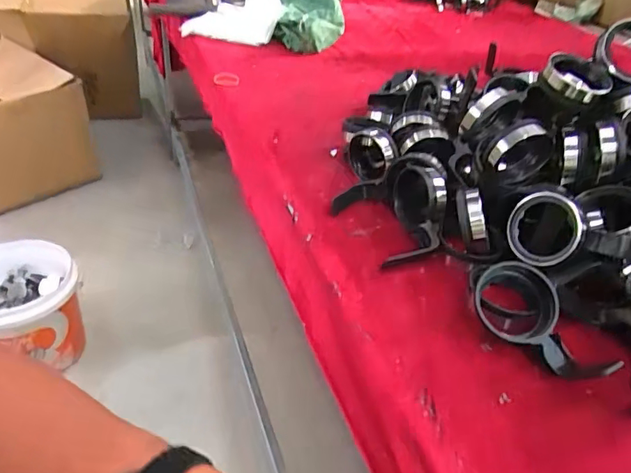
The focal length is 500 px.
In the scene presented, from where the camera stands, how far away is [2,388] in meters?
0.265

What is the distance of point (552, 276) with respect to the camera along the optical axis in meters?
0.473

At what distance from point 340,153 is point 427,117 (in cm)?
13.2

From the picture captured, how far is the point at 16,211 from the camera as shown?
2037 millimetres

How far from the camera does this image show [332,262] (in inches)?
19.62

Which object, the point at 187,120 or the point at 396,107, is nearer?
the point at 396,107

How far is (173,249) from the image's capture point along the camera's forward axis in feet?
5.564

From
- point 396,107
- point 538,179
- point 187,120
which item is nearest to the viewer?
point 538,179

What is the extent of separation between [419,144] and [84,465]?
0.466 m

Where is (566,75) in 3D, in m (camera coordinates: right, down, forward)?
(0.270, -0.173, 0.533)

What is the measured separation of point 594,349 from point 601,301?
57mm

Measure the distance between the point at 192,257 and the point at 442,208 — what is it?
1257 mm

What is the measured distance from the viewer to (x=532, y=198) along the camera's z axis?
1.581 ft

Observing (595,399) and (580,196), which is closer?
(595,399)

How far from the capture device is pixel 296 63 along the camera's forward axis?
1115 millimetres

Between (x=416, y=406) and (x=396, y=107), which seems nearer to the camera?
(x=416, y=406)

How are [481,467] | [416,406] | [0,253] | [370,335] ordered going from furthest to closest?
[0,253] → [370,335] → [416,406] → [481,467]

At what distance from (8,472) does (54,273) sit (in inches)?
43.75

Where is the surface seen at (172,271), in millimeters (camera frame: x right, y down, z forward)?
(-498, 121, 1721)

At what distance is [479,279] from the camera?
1.420 ft

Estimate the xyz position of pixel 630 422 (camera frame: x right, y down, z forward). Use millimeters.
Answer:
(240, 141, 377)

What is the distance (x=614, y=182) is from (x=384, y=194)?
0.235 meters

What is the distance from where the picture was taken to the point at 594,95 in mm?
514
